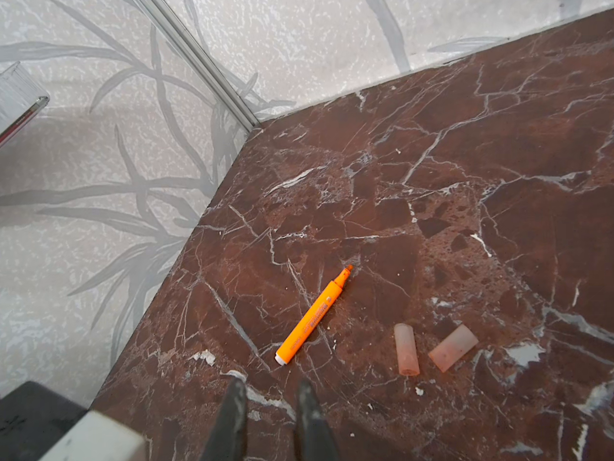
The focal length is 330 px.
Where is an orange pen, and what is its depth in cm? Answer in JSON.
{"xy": [308, 322], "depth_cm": 34.8}
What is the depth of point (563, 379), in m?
0.213
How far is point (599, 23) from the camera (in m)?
0.351
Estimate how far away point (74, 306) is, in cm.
58.3
